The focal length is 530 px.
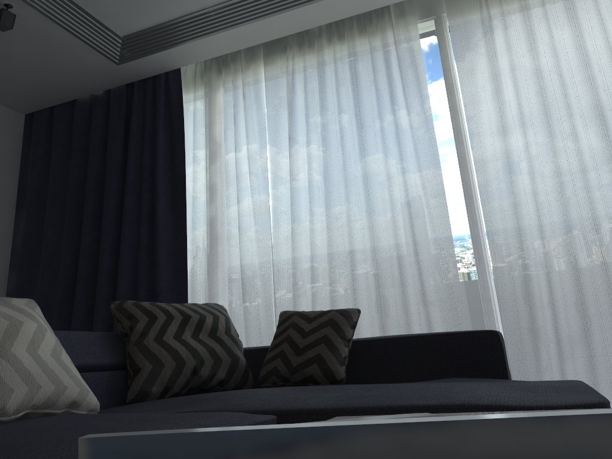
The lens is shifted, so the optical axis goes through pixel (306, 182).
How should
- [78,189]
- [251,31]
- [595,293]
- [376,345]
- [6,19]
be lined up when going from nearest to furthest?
[376,345]
[595,293]
[6,19]
[251,31]
[78,189]

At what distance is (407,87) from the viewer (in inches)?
130

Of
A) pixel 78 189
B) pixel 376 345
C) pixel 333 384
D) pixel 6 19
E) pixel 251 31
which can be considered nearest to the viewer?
pixel 333 384

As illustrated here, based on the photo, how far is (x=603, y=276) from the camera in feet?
8.39

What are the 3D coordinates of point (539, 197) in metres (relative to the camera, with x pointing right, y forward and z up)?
(1.23, 2.78, -0.08)

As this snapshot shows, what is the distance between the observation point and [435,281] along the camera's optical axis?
2.93m

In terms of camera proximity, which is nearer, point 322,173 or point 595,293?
point 595,293

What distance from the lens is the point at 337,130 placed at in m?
3.43

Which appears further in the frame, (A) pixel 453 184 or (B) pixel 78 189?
(B) pixel 78 189

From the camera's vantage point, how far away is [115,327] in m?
3.48

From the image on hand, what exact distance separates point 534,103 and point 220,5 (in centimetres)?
195

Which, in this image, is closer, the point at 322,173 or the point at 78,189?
the point at 322,173

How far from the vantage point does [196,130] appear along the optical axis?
383 centimetres

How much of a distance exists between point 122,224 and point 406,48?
2271mm

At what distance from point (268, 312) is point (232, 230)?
23.5 inches

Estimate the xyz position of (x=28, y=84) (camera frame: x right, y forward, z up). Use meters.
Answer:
(-2.11, 4.01, 0.74)

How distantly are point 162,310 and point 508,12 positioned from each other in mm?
2569

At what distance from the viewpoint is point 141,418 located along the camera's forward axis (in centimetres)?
133

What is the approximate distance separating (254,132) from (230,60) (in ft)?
2.04

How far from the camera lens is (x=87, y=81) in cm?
402

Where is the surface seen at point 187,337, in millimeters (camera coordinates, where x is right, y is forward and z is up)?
(-514, 2299, -675)

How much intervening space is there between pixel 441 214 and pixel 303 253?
0.87m

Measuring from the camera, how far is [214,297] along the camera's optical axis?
3379 mm
